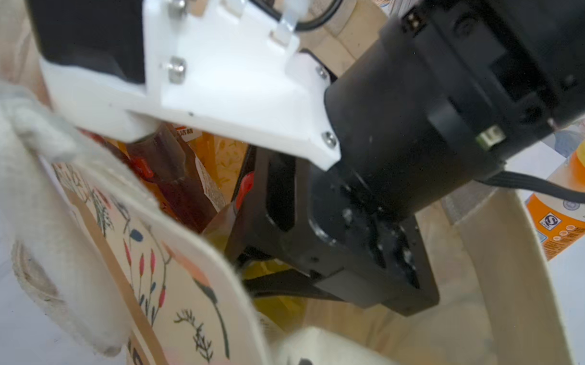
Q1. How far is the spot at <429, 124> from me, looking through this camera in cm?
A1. 8.9

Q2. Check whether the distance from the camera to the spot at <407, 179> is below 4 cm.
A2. No

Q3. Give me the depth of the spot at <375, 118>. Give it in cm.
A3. 9.6

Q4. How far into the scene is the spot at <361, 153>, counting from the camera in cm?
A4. 10.0

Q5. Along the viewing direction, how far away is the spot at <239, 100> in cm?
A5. 9.7

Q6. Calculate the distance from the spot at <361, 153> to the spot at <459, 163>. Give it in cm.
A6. 2.7

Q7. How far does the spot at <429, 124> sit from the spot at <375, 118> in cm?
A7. 1.5

